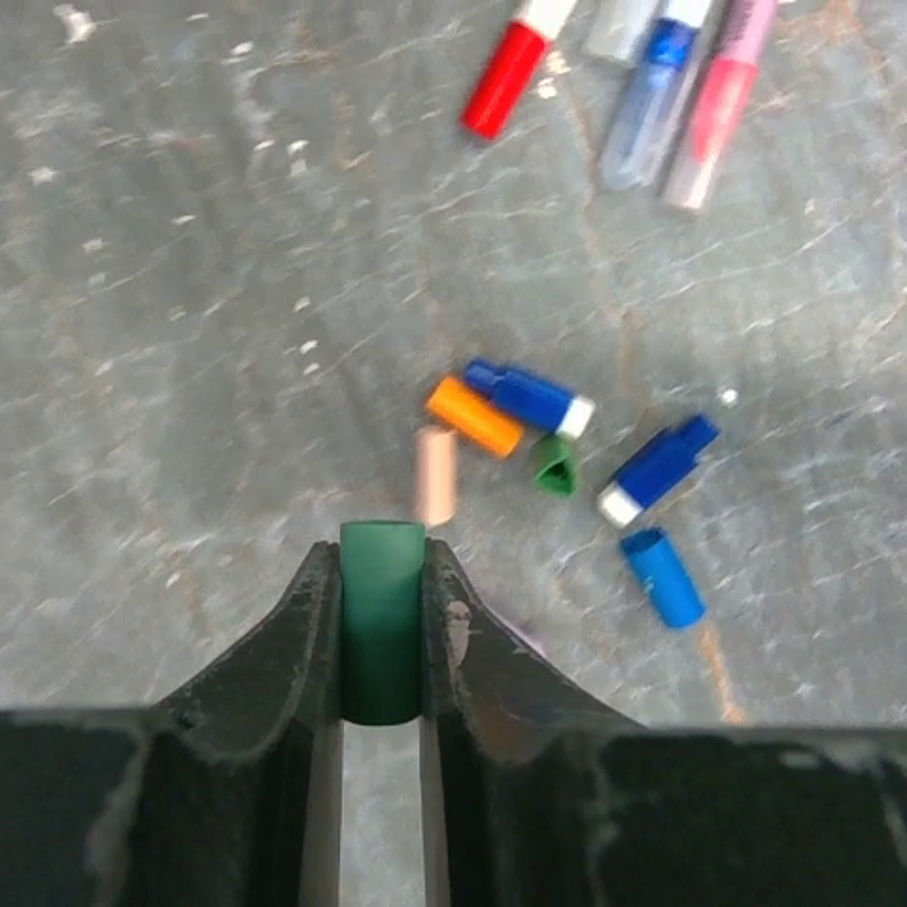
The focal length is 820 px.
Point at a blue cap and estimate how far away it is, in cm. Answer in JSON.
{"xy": [645, 547], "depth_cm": 25.7}
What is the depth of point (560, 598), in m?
0.28
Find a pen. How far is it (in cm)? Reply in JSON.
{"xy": [730, 80], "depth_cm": 21.5}
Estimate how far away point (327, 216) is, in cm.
25.1
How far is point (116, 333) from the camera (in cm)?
27.2
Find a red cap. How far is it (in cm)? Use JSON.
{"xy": [524, 46], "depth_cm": 22.0}
